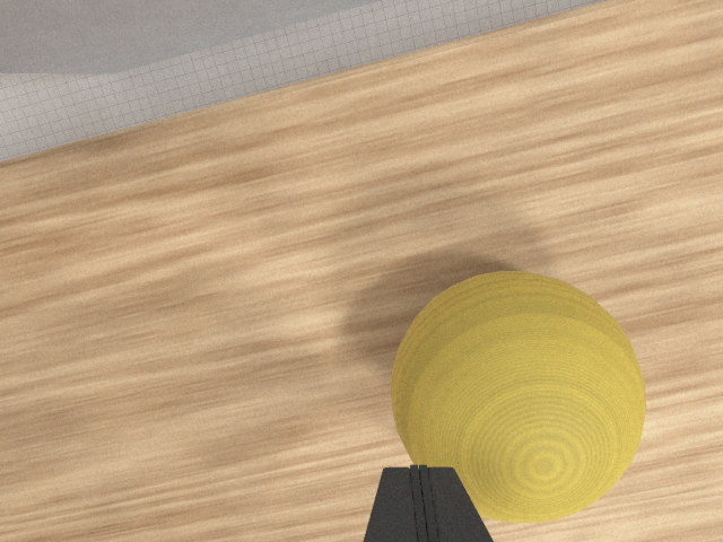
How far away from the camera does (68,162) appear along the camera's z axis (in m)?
0.18

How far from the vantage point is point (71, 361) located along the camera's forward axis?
20.3 centimetres

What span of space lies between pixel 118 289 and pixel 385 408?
97 millimetres

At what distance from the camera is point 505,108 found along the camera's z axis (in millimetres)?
175

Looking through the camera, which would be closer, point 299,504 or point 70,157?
point 70,157

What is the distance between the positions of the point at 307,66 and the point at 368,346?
78.0 centimetres

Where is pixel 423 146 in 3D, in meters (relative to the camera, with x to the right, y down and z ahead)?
(0.018, -0.037, 0.178)

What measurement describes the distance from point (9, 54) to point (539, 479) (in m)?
0.60

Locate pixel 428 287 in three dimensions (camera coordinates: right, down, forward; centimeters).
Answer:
(2.1, 0.5, 19.2)

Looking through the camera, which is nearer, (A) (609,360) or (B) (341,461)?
(A) (609,360)

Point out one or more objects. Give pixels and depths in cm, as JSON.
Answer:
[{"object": "ball", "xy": [520, 394], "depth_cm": 13.3}]

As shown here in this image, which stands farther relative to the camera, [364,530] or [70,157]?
[364,530]

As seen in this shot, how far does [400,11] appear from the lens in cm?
87.4

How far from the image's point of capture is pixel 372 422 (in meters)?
0.21

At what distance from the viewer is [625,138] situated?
0.18 m

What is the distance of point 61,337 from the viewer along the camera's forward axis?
7.87 inches

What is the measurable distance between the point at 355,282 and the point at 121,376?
3.40 inches

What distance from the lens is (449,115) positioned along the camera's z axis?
0.17 m
